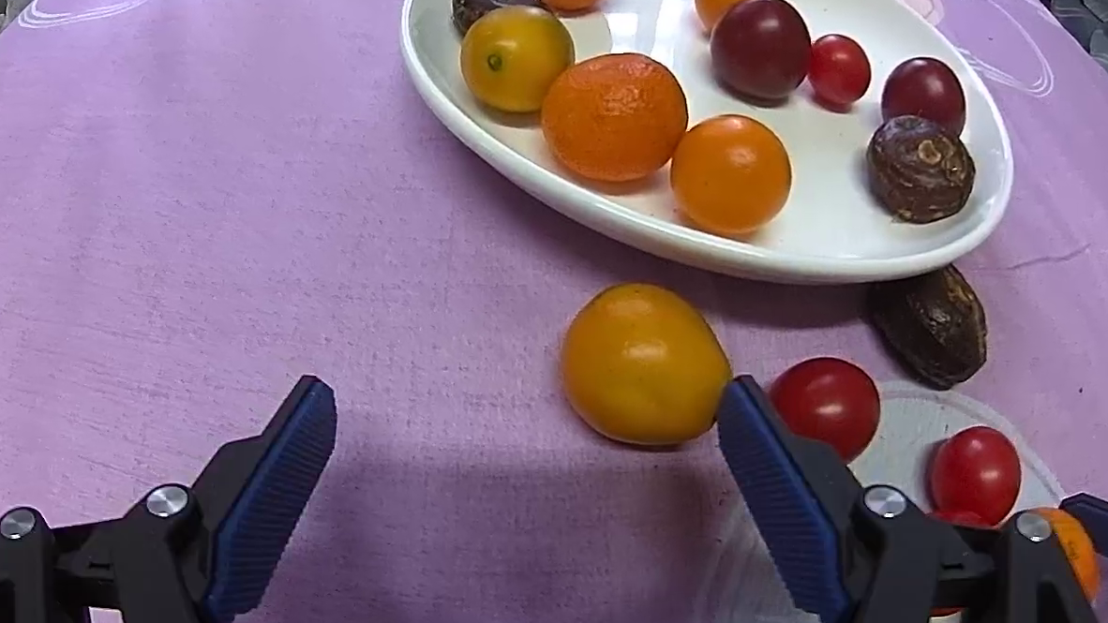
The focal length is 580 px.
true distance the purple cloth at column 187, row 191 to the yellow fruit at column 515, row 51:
12.2 centimeters
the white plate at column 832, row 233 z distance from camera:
17.2 centimeters
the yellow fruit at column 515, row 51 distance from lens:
17.2 centimeters
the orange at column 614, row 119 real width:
4.4 centimeters
